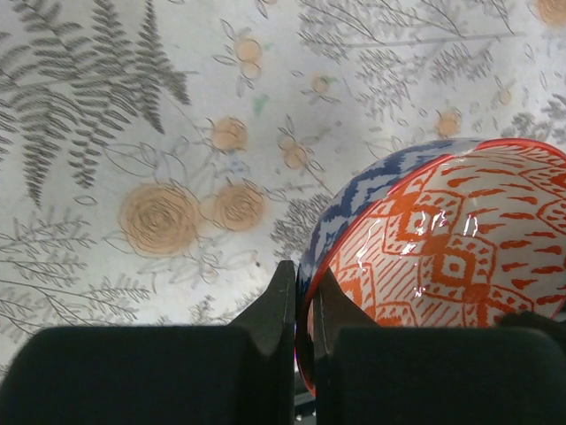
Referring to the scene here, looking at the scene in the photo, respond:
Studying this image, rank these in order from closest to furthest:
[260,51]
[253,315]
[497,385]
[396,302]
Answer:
[497,385]
[253,315]
[396,302]
[260,51]

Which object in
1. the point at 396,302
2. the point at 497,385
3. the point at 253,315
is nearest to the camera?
the point at 497,385

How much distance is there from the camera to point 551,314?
14.7 cm

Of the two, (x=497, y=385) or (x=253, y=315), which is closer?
(x=497, y=385)

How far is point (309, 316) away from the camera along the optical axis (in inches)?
3.95

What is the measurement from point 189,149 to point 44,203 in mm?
72

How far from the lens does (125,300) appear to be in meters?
0.210

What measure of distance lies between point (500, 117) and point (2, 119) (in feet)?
0.920

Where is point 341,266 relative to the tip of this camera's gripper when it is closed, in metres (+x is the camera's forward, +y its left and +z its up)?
(0.014, -0.015, -0.003)

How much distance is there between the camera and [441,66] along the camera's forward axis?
0.227 metres

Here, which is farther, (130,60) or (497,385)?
(130,60)

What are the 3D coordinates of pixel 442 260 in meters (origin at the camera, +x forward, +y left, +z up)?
(0.172, -0.075, -0.023)

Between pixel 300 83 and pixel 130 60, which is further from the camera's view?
pixel 300 83

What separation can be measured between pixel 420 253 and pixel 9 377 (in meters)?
0.165

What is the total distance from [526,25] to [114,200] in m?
0.272

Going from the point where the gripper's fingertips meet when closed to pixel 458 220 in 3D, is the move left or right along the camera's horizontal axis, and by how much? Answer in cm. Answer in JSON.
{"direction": "right", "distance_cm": 6.8}

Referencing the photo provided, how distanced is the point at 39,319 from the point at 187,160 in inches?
4.32

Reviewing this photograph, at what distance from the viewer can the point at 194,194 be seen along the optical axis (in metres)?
0.206

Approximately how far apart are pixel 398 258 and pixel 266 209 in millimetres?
81

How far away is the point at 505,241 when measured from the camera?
0.156 metres

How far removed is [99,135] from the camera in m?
0.189

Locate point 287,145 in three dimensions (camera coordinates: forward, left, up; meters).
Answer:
(0.213, -0.003, 0.037)

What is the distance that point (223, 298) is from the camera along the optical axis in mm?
224

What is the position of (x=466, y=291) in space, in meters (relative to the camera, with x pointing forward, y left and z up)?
(0.169, -0.085, -0.037)

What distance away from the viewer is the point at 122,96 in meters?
0.188

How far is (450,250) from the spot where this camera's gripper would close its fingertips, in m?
0.071

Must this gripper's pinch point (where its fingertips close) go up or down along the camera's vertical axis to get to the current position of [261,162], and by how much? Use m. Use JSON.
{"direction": "up", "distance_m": 0.048}
